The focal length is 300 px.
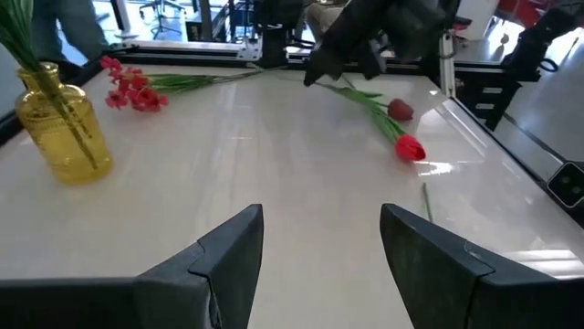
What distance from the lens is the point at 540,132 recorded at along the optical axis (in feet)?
7.942

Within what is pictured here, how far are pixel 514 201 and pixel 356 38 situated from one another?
11.85 inches

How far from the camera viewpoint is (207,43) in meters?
0.746

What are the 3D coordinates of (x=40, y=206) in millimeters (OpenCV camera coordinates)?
(-274, 42, 314)

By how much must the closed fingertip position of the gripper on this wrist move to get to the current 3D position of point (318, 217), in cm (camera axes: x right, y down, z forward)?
(1.6, 3.7, 22.1)

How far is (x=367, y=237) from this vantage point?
312mm

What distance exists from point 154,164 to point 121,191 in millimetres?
56

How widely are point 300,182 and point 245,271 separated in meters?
0.292

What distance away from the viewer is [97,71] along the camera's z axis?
1.941 feet

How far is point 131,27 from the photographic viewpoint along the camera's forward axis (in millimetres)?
3314

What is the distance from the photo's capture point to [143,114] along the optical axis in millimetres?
479

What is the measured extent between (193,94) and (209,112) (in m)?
0.079

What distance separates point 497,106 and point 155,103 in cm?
80.5

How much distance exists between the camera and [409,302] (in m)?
0.086

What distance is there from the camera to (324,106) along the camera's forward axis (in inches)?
21.36

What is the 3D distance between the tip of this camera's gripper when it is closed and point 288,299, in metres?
0.173

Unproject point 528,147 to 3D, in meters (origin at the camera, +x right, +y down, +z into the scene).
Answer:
(1.801, -0.150, 2.250)

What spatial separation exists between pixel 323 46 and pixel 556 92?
385.7cm

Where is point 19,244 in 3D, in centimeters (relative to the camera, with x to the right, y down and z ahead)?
(-26.1, 7.3, 27.7)

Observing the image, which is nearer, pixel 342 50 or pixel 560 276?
pixel 560 276

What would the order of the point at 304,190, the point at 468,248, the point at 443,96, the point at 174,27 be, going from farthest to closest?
the point at 174,27 > the point at 443,96 > the point at 304,190 > the point at 468,248

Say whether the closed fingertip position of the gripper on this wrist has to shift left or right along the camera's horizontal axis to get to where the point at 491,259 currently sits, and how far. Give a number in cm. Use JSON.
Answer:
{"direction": "right", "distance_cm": 3.4}

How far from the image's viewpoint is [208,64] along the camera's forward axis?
2.161ft

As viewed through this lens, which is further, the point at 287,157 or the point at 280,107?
the point at 280,107

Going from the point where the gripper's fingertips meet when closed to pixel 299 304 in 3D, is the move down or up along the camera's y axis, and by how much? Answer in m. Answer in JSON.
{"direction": "down", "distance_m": 0.098}

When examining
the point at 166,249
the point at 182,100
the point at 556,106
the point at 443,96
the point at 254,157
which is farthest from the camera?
the point at 556,106

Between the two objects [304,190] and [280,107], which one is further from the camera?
[280,107]
